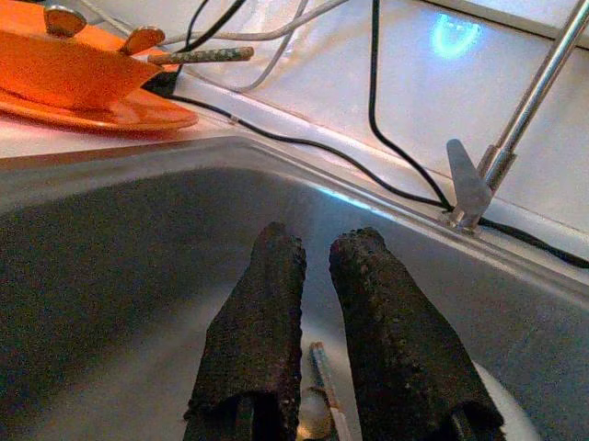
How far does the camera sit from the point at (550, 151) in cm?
approximately 38.7 cm
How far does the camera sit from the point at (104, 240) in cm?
approximately 23.9 cm
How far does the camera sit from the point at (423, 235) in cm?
approximately 34.8 cm
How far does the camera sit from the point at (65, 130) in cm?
approximately 27.6 cm
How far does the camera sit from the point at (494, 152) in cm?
approximately 35.0 cm
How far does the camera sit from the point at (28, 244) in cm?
approximately 18.8 cm
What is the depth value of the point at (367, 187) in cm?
approximately 41.7 cm
